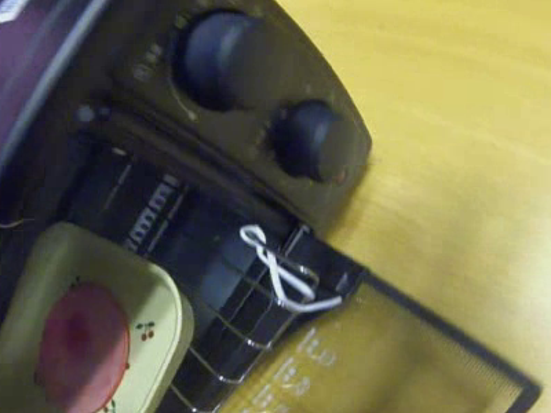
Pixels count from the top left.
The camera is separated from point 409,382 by 8.3 inches.
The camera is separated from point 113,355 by 7.7 inches.
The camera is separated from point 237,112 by 6.0 inches.
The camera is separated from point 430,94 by 10.6 inches.
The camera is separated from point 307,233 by 8.8 inches.
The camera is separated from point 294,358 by 9.6 inches.
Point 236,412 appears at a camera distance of 9.6 inches.
